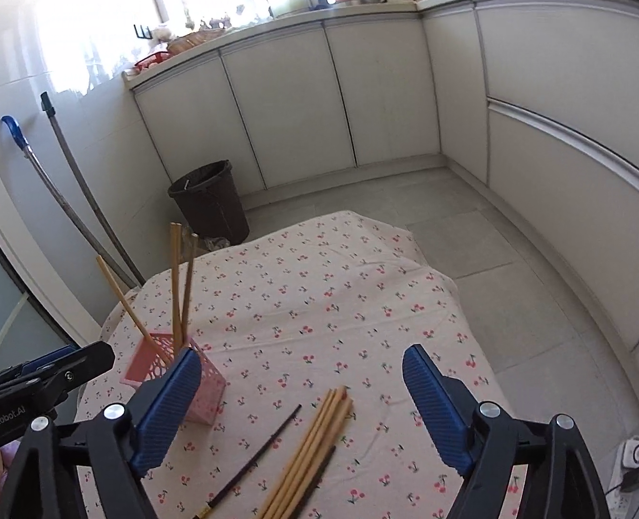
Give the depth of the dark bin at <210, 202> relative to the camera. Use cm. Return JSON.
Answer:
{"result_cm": 96.4}
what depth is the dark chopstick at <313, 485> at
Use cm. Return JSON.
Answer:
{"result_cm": 22.4}
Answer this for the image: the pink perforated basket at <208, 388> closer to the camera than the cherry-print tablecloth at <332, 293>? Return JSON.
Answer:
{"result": true}
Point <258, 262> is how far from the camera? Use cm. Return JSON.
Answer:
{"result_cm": 52.3}
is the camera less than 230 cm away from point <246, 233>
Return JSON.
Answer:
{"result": true}
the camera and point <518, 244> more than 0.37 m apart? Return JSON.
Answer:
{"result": true}
